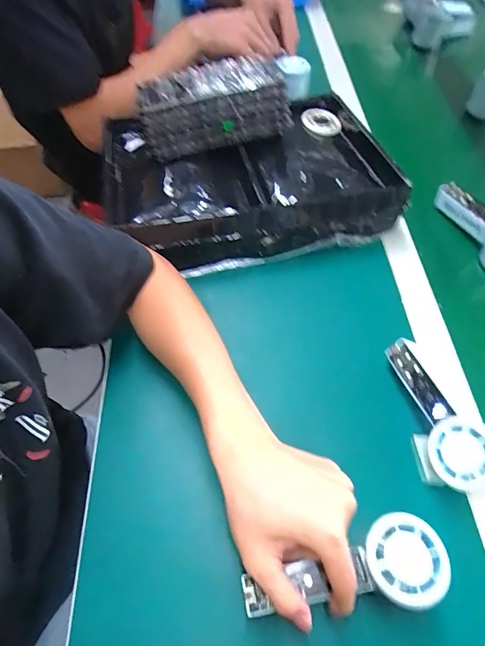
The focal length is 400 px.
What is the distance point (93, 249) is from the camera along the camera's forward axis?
0.34 meters

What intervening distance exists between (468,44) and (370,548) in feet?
3.44

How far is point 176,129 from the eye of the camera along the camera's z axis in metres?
0.52

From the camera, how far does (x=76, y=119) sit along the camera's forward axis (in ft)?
1.97

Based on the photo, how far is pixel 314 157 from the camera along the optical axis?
0.57 metres

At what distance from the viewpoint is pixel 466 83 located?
2.540 ft

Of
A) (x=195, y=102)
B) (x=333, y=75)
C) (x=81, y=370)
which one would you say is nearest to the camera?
(x=195, y=102)

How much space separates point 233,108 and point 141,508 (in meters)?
0.48

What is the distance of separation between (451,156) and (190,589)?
900 mm

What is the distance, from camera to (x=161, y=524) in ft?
1.27

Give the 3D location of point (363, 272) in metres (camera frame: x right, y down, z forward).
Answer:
(0.154, -0.065, 0.512)

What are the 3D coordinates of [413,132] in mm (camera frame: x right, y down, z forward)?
(389, -435, 912)

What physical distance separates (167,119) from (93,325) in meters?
0.32

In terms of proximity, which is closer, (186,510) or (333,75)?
(186,510)

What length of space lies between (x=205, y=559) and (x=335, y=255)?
0.38m

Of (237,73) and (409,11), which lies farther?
(409,11)

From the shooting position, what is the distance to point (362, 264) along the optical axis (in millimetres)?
511

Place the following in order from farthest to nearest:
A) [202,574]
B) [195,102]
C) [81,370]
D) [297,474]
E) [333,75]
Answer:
[333,75] → [81,370] → [195,102] → [202,574] → [297,474]

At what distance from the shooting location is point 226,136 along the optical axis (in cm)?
53.5

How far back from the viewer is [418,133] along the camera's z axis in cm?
89.3

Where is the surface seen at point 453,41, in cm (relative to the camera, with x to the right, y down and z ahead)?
(46.8, -62.4, 88.6)

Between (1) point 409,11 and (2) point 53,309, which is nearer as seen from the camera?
(2) point 53,309

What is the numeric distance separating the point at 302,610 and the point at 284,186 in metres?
0.48
